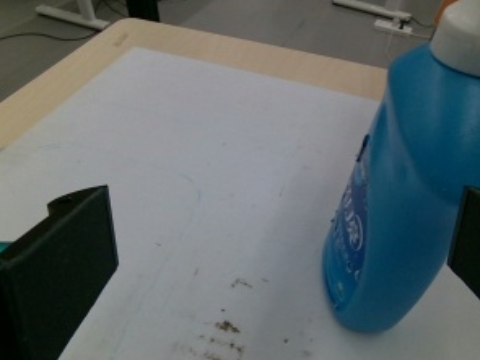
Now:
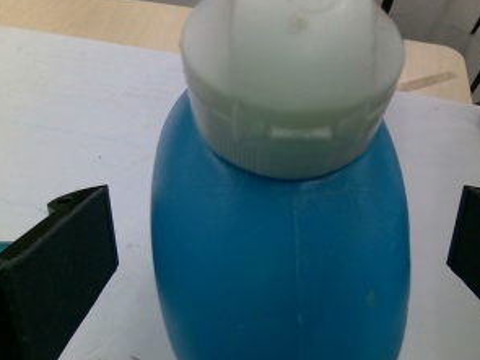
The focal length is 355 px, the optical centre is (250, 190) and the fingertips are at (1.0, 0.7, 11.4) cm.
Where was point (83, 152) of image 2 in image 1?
[211, 138]
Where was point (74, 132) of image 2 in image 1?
[202, 124]
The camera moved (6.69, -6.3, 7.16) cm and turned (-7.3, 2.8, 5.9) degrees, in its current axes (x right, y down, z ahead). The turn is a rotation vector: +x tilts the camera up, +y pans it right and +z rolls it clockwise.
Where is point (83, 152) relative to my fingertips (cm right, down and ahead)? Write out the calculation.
Same point in image 1: (211, 138)
Lens distortion: small
Without the rotation = (211, 138) rotated by (7.3, -2.8, -5.9) degrees = (184, 96)
Shift in x = 184 - 83 = 101 px
Pixels from centre = 184 - 250 = -66 px
Depth = (focal length * move right - pixels from centre * move ahead) / shift = (355 * 6.69 - (-66) * 7.16) / 101 = (2374.95 - (-472.56)) / 101 = 2847.51 / 101 = 28.2 cm
Right of the camera = (x - centre x) * depth / focal length = (83 - 250) * 28.2 / 355 = -13.3 cm
Down from the camera = (y - centre y) * depth / focal length = (152 - 190) * 28.2 / 355 = -3.0 cm
From the fingertips = (right, down, depth) - fingertips = (-13.3, -3.0, 28.2) - (1.0, 0.7, 11.4) = (-14.3, -3.7, 16.8) cm
Between the fingers? no
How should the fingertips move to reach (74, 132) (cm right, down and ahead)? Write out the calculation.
Same point in image 1: (202, 124)
Lens distortion: small
Without the rotation = (202, 124) rotated by (7.3, -2.8, -5.9) degrees = (173, 82)
Shift in x = 173 - 74 = 99 px
Pixels from centre = 173 - 250 = -77 px
Depth = (focal length * move right - pixels from centre * move ahead) / shift = (355 * 6.69 - (-77) * 7.16) / 99 = (2374.95 - (-551.32)) / 99 = 2926.27 / 99 = 29.6 cm
Right of the camera ~ -14.9 cm
Down from the camera ~ -4.8 cm
From the fingertips = (right, down, depth) - fingertips = (-14.9, -4.8, 29.6) - (1.0, 0.7, 11.4) = (-15.9, -5.5, 18.2) cm
Between the fingers? no
